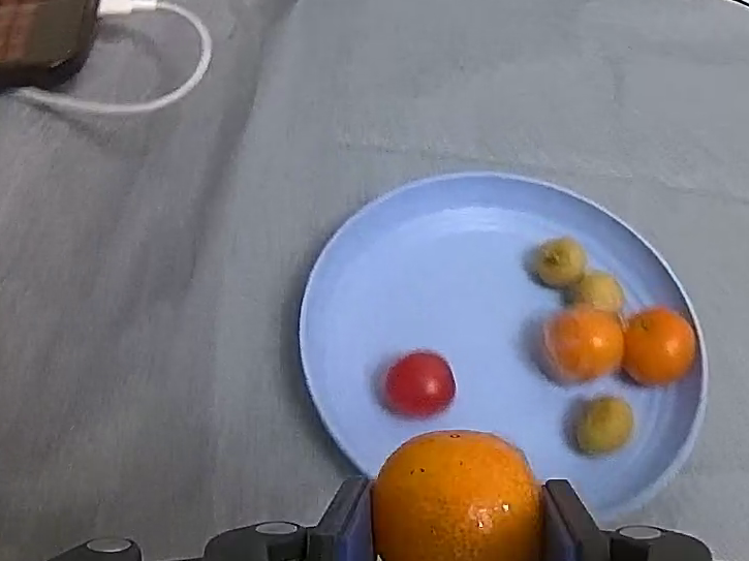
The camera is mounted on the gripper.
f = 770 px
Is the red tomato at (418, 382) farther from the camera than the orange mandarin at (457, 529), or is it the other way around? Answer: red tomato
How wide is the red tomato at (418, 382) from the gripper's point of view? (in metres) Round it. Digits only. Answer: 0.03
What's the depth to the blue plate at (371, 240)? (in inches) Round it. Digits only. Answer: 15
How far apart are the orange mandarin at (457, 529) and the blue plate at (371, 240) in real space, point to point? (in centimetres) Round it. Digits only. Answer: 27
